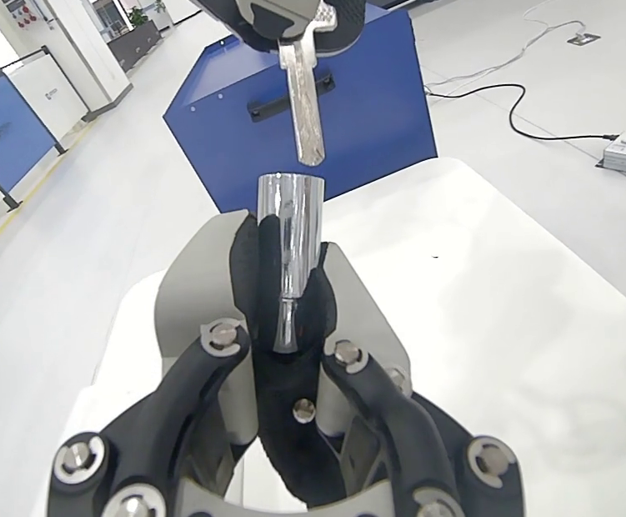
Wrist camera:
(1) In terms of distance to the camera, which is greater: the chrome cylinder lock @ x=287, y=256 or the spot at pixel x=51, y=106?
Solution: the spot at pixel x=51, y=106
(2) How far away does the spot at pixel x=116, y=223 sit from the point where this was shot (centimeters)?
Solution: 253.6 centimeters
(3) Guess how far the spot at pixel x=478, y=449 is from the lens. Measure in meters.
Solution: 0.076 meters
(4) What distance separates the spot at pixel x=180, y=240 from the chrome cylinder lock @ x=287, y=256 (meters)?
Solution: 2.063 meters
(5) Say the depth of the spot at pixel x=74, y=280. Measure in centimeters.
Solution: 214.8 centimeters
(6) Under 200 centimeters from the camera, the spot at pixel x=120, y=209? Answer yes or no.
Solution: no
